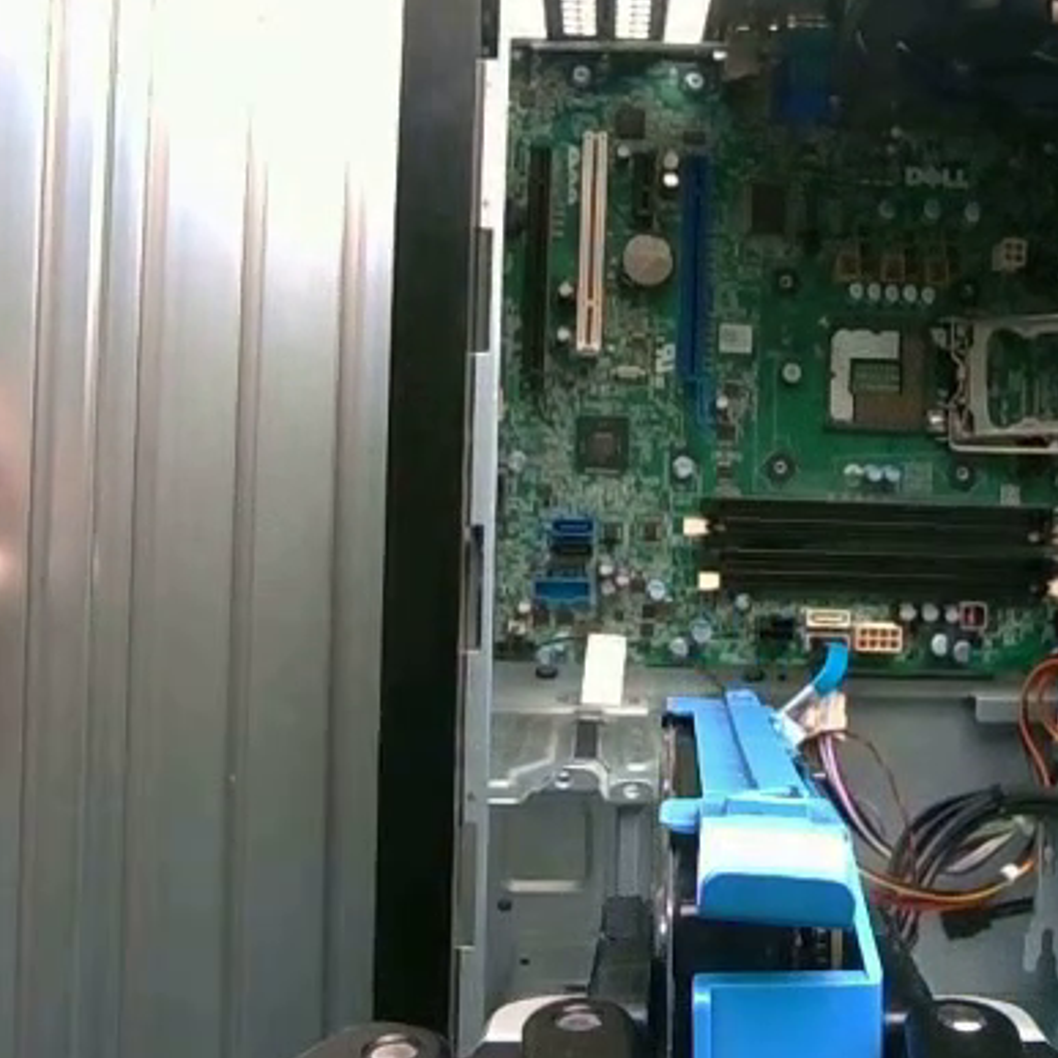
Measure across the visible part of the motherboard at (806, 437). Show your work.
Physical size ≈ 22.4 cm
Edges: (799, 661), (818, 106)
Apparent size = √((818 − 799)² + (661 − 106)²) = 555 px
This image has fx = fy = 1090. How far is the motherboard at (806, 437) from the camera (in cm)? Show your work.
Depth = focal length × physical size ÷ apparent size = 1090 × 22.4 ÷ 555 = 44.0 cm
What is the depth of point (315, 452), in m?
0.439
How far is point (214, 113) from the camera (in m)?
0.436
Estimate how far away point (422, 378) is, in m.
0.269
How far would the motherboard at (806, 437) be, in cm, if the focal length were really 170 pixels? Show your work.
Depth = focal length × physical size ÷ apparent size = 170 × 22.4 ÷ 555 = 6.9 cm
